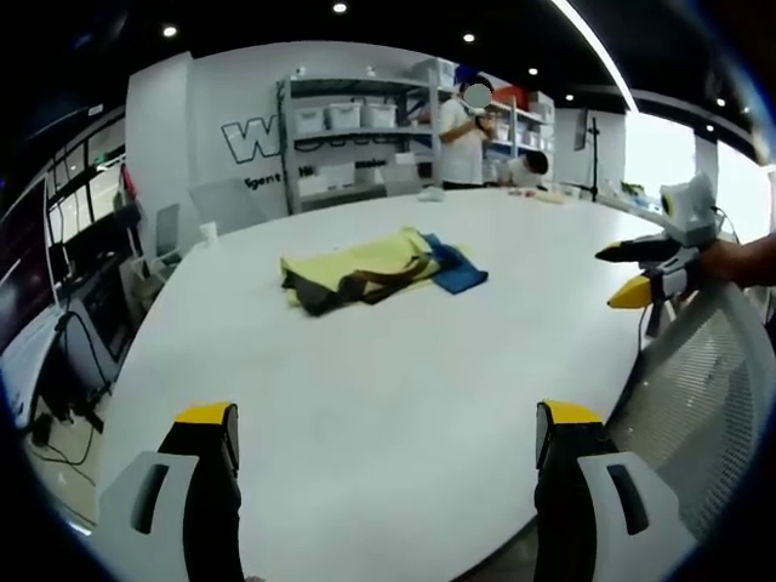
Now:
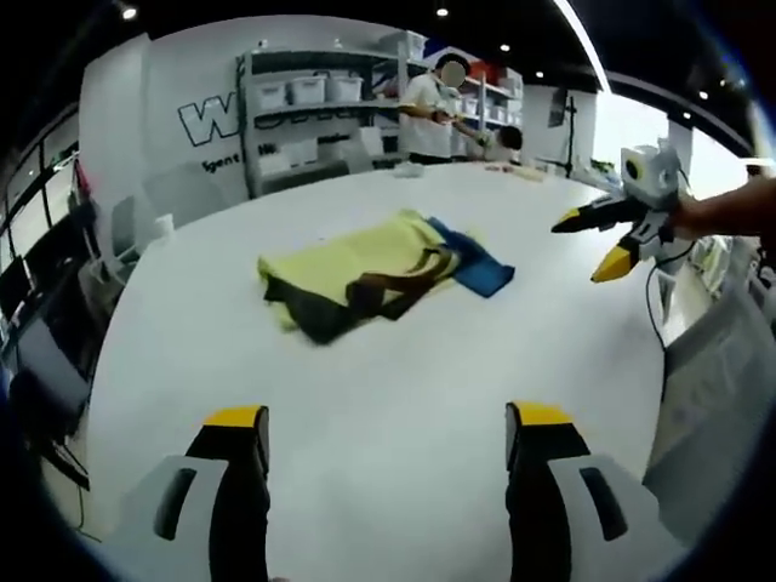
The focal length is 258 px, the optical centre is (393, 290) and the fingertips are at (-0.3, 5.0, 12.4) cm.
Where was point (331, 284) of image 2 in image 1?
[330, 277]
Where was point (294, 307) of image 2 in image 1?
[299, 292]
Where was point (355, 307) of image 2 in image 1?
[343, 293]
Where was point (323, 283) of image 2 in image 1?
[324, 276]
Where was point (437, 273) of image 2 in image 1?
[415, 273]
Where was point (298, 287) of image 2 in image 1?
[306, 279]
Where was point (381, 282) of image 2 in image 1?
[366, 277]
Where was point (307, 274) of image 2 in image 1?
[314, 270]
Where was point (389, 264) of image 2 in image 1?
[381, 266]
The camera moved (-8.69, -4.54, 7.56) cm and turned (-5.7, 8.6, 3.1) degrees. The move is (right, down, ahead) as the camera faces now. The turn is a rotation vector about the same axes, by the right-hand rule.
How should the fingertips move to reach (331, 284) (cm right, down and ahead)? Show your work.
Same point in image 1: (330, 277)
Lens distortion: small
Without the rotation = (330, 277) rotated by (5.7, -8.6, -3.1) degrees = (285, 254)
Shift in x = 285 - 331 = -46 px
Pixels from centre = 285 - 393 = -108 px
Depth = (focal length * move right - pixels from centre * move ahead) / shift = (258 * (-8.69) - (-108) * 7.56) / (-46) = (-2242.02 - (-816.48)) / (-46) = -1425.54 / (-46) = 31.0 cm
Right of the camera = (x - centre x) * depth / focal length = (331 - 393) * 31.0 / 258 = -7.4 cm
Down from the camera = (y - centre y) * depth / focal length = (284 - 290) * 31.0 / 258 = -0.7 cm
From the fingertips = (right, down, depth) - fingertips = (-7.4, -0.7, 31.0) - (-0.3, 5.0, 12.4) = (-7.1, -5.7, 18.6) cm
If I closed now, would that point be between the fingertips? no
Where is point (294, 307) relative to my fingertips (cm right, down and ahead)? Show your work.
Same point in image 1: (299, 292)
Lens distortion: small
Without the rotation = (299, 292) rotated by (5.7, -8.6, -3.1) degrees = (251, 272)
Shift in x = 251 - 294 = -43 px
Pixels from centre = 251 - 393 = -142 px
Depth = (focal length * move right - pixels from centre * move ahead) / shift = (258 * (-8.69) - (-142) * 7.56) / (-43) = (-2242.02 - (-1073.52)) / (-43) = -1168.5 / (-43) = 27.2 cm
Right of the camera: about -11.0 cm
Down from the camera: about 1.9 cm
From the fingertips = (right, down, depth) - fingertips = (-11.0, 1.9, 27.2) - (-0.3, 5.0, 12.4) = (-10.7, -3.1, 14.8) cm
If I closed now, would that point be between the fingertips? no
